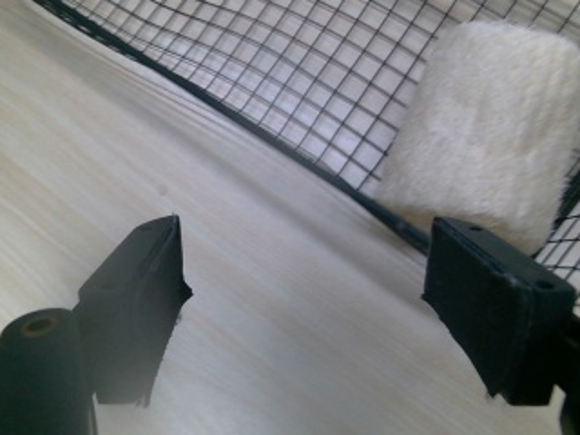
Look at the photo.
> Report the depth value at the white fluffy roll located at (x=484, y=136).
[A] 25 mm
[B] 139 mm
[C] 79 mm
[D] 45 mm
[B]
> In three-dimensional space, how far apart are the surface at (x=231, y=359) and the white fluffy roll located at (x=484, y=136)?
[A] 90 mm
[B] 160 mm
[B]
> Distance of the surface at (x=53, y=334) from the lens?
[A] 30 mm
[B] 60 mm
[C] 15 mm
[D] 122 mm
[B]
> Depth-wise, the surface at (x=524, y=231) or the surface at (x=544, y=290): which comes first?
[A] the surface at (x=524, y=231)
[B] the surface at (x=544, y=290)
[B]
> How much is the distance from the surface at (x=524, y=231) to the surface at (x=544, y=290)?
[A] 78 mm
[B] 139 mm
[A]
